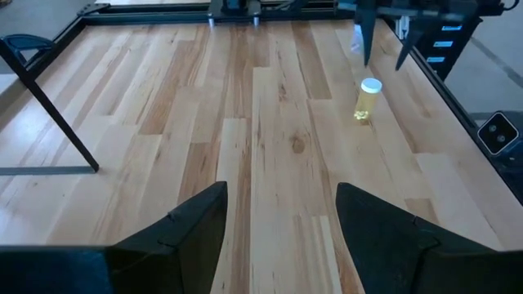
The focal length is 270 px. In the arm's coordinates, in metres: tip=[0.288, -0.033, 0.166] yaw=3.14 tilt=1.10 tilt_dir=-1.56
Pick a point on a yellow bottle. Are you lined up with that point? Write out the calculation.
Yellow bottle: at (368, 100)
Where the gripper would land if it went straight down: below the image
Offset right in the image ≈ 0.138 m
Offset up in the image ≈ 0.249 m
Image right, in the arm's axes = (cos(yaw), sin(yaw)) = (cos(3.14), sin(3.14)) = (-1.000, 0.002)
Image up, in the arm's axes = (-sin(yaw), cos(yaw)) = (-0.002, -1.000)
Move = offset right × image right + offset up × image up = 0.138 × (-1.000, 0.002) + 0.249 × (-0.002, -1.000) = (-0.138, -0.249) m
New position = tip + move = (0.288, -0.033) + (-0.138, -0.249) = (0.150, -0.282) m
Distance to move = √((-0.138)² + (-0.249)²) = 0.285 m
Lined up (within 0.02 m)? 0.285 ≥ 0.02, so no
